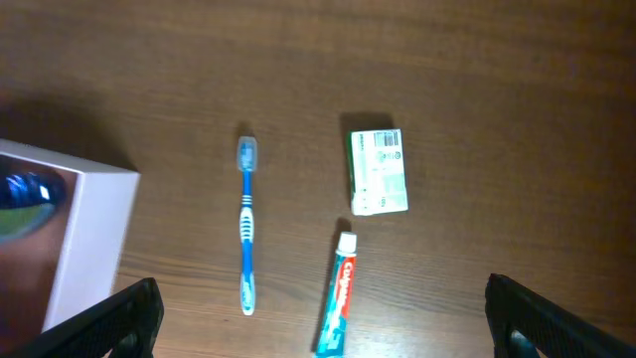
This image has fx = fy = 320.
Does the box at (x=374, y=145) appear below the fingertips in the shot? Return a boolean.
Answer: false
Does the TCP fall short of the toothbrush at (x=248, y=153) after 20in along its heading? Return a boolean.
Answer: false
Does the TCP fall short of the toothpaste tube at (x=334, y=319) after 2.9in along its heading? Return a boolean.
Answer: true
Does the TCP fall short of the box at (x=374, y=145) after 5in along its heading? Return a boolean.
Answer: true
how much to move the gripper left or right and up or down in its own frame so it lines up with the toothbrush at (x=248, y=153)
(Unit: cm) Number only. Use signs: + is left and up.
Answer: (6.9, -4.4)
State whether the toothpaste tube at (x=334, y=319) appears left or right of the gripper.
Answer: right
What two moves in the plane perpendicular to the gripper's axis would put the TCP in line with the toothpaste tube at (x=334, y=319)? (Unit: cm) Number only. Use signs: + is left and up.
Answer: (-1.9, -20.7)
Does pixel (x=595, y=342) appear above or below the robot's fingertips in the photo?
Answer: below
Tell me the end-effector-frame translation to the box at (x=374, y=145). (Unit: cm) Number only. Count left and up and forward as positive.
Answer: (-5.9, -3.6, 24.4)
